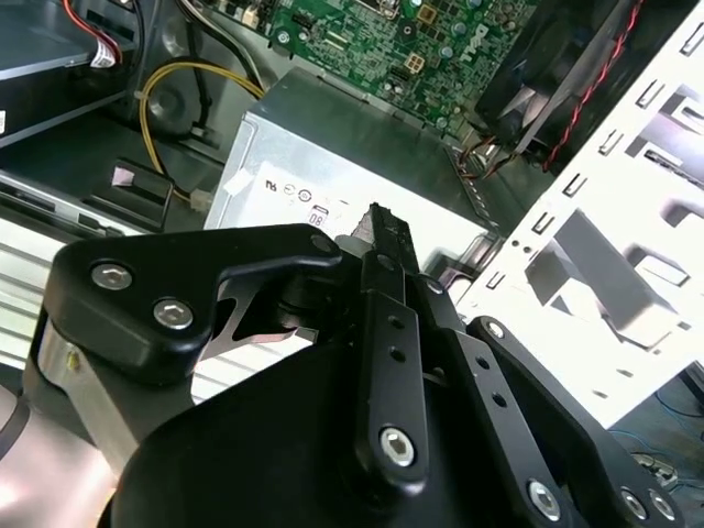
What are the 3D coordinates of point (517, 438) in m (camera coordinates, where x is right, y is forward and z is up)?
(0.029, 0.076, -0.031)

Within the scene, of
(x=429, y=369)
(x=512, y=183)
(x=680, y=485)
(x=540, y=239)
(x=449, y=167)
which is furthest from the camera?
(x=680, y=485)

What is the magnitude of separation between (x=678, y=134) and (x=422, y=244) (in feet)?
0.857

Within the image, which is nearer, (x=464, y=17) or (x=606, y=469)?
(x=606, y=469)

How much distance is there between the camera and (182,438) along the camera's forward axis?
6.0 centimetres

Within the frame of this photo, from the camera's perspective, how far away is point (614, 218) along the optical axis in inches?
14.92

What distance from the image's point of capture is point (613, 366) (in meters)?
0.482

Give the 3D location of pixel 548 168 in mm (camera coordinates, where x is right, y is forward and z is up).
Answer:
(94, 206, 44)

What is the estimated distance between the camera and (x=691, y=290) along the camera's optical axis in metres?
0.425

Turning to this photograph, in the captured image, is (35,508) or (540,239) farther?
(35,508)

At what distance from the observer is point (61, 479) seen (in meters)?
0.376

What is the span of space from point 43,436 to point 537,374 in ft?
1.474

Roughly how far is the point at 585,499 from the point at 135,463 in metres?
0.081

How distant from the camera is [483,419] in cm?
7.8

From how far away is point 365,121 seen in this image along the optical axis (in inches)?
11.34

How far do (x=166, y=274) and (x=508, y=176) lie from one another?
0.797 feet

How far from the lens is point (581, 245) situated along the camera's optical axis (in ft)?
1.149

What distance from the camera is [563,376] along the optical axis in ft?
1.610

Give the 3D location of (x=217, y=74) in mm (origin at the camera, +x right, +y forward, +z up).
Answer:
(-102, 330, 142)

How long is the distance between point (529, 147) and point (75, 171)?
0.796 feet

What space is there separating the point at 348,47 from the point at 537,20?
0.126m

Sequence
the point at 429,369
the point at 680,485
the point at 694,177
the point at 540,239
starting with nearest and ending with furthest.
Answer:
the point at 429,369
the point at 540,239
the point at 694,177
the point at 680,485

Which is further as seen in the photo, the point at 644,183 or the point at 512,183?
the point at 644,183
